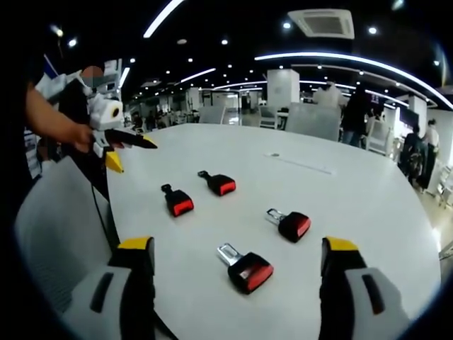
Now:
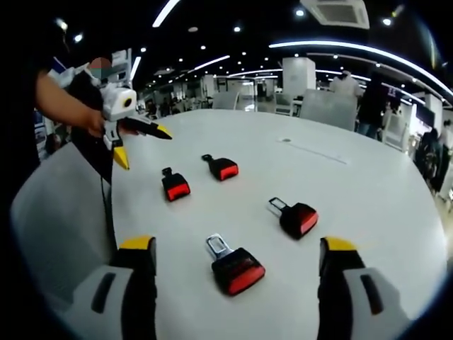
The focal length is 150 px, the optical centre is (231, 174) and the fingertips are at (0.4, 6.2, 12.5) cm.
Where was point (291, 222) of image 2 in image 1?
[288, 229]
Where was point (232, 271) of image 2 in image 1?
[246, 272]
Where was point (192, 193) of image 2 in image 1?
[195, 208]
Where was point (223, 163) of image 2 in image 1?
[221, 180]
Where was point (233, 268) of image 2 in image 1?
[247, 270]
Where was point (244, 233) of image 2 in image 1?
[249, 240]
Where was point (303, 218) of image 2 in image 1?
[298, 224]
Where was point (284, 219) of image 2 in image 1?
[282, 227]
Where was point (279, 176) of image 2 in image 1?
[271, 189]
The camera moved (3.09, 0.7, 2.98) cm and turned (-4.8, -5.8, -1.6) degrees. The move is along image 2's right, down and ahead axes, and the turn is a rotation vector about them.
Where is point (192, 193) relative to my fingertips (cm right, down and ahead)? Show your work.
Match in image 1: (195, 208)
Lens distortion: small
Corrected for the turn = (195, 208) rotated by (4.8, 5.8, 1.6) degrees = (210, 194)
Shift in x = 210 − 192 = 18 px
Pixels from centre = 210 − 231 = -21 px
Depth = (focal length × move right − pixels from centre × move ahead) / shift = (150 × 3.09 − (-21) × 2.98) / 18 = (463.5 − (-62.58)) / 18 = 526.08 / 18 = 29.2 cm
Right of the camera ≈ -7.9 cm
Down from the camera ≈ 3.9 cm
From the fingertips = (right, down, depth) − fingertips = (-7.9, 3.9, 29.2) − (0.4, 6.2, 12.5) = (-8.3, -2.3, 16.7) cm
Would closing now pinch that exact spot? no
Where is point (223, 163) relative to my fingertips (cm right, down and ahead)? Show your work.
Match in image 1: (221, 180)
Lens distortion: small
Corrected for the turn = (221, 180) rotated by (4.8, 5.8, 1.6) degrees = (236, 167)
Shift in x = 236 − 223 = 13 px
Pixels from centre = 236 − 231 = 5 px
Depth = (focal length × move right − pixels from centre × move ahead) / shift = (150 × 3.09 − 5 × 2.98) / 13 = (463.5 − 14.9) / 13 = 448.6 / 13 = 34.5 cm
Right of the camera = (x − centre x) × depth / focal length = (223 − 231) × 34.5 / 150 = -1.8 cm
Down from the camera = (y − centre y) × depth / focal length = (163 − 174) × 34.5 / 150 = -2.5 cm
From the fingertips = (right, down, depth) − fingertips = (-1.8, -2.5, 34.5) − (0.4, 6.2, 12.5) = (-2.2, -8.7, 22.0) cm
Would closing now pinch that exact spot? no
